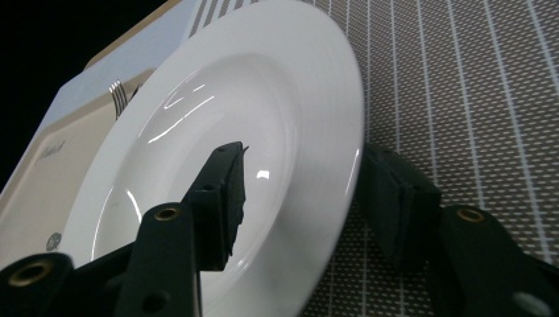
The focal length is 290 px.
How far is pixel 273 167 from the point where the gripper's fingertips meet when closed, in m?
0.033

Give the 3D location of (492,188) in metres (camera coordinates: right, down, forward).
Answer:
(0.071, 0.010, 0.094)

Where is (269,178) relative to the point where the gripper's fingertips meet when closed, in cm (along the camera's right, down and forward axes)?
(-1.3, 0.4, 3.0)

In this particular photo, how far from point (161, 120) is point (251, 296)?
0.158m

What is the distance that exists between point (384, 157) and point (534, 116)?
0.059 meters

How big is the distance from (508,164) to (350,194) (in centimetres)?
5.8

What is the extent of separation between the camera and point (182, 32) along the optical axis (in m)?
0.325

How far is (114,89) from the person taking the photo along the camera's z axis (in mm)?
329

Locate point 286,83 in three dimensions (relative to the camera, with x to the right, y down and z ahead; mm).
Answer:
(4, -36, 138)

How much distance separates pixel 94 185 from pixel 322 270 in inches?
7.54

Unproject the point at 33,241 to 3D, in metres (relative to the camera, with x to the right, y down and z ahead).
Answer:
(-0.276, 0.093, 0.320)

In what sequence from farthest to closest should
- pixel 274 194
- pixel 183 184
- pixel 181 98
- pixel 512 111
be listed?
pixel 181 98 → pixel 183 184 → pixel 274 194 → pixel 512 111

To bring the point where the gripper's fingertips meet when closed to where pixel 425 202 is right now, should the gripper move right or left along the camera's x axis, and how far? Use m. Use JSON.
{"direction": "right", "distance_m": 0.026}

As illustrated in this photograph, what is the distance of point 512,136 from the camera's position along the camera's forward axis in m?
0.097

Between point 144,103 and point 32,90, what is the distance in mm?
797

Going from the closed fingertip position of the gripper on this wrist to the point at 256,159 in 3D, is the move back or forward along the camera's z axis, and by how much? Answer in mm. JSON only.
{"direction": "forward", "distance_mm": 42}

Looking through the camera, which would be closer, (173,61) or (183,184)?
(183,184)

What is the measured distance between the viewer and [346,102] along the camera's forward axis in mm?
98

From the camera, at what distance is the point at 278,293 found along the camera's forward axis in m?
0.085

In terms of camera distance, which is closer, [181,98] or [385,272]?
[385,272]

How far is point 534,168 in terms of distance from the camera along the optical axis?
0.090m

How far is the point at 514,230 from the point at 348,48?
8.0 centimetres

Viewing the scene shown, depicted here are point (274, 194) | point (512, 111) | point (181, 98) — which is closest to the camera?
point (512, 111)

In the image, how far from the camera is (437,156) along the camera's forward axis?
0.356ft

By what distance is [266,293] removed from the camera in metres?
0.088

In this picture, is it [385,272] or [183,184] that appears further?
[183,184]

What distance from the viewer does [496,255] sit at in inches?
2.16
